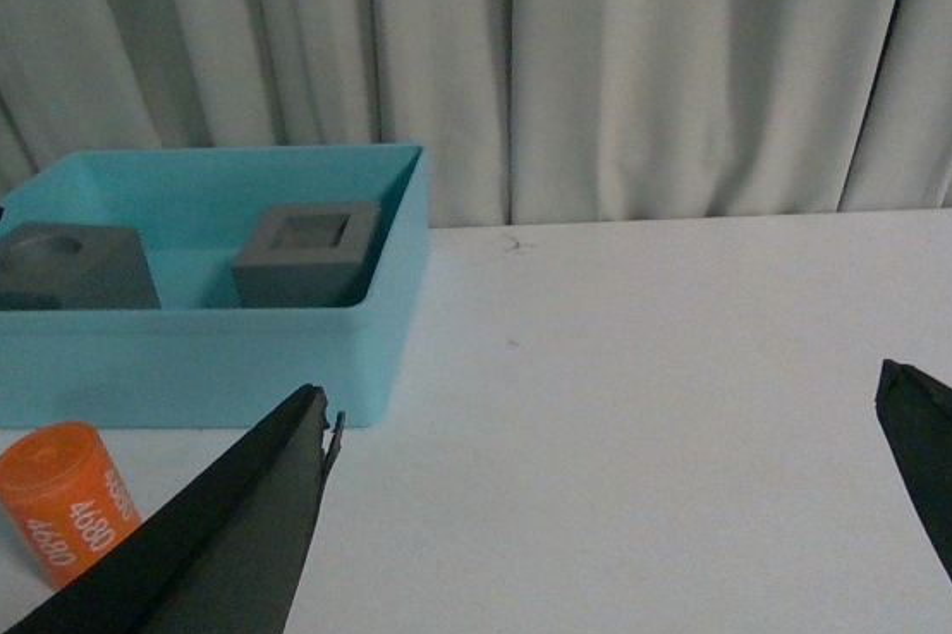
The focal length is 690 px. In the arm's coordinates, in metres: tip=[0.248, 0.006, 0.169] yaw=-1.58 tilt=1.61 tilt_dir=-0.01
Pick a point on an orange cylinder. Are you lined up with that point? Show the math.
Orange cylinder: pixel (64, 502)
Going straight down, the gripper lands: below the picture
Offset right in the picture ~ -0.229 m
Offset up in the picture ~ 0.147 m
Picture right, in the arm's axes = (cos(yaw), sin(yaw)) = (cos(-1.58), sin(-1.58)) = (-0.009, -1.000)
Picture up, in the arm's axes = (-sin(yaw), cos(yaw)) = (1.000, -0.009)
Move = offset right * picture right + offset up * picture up = -0.229 * (-0.009, -1.000) + 0.147 * (1.000, -0.009) = (0.149, 0.228) m
New position = tip + move = (0.248, 0.006) + (0.149, 0.228) = (0.397, 0.234) m
Distance to move = sqrt(0.149**2 + 0.228**2) = 0.272 m
Lined up (within 0.02 m)? 0.272 >= 0.02, so no
